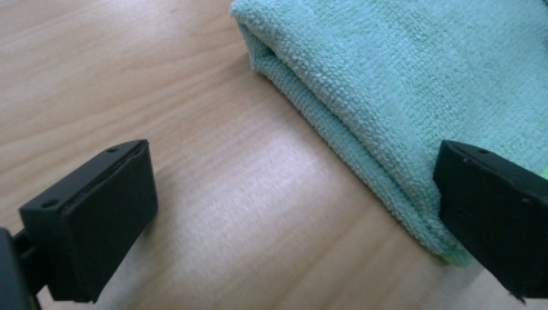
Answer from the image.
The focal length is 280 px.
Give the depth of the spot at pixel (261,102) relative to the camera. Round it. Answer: 11 cm
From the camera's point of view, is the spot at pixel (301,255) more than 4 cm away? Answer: yep
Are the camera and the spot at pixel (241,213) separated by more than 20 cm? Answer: nope
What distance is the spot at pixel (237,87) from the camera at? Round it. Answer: 12 cm
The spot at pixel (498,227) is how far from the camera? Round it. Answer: 6 cm
